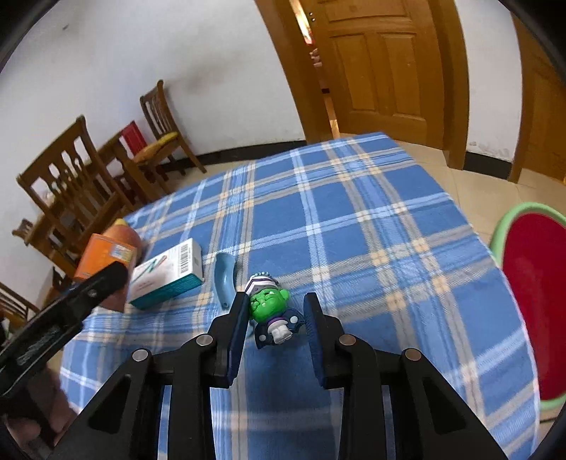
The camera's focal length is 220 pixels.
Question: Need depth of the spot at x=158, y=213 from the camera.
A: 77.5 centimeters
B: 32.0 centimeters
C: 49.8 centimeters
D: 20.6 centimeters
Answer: B: 32.0 centimeters

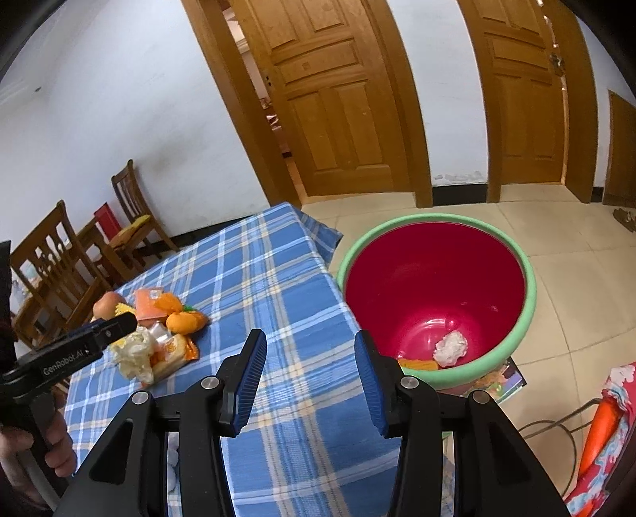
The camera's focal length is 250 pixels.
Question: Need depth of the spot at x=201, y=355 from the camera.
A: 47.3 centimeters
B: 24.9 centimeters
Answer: B: 24.9 centimeters

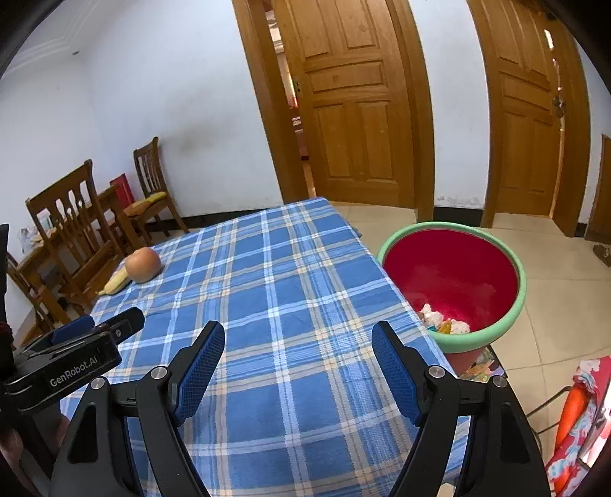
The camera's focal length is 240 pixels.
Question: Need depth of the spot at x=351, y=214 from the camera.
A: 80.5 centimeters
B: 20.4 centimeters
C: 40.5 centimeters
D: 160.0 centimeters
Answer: D: 160.0 centimeters

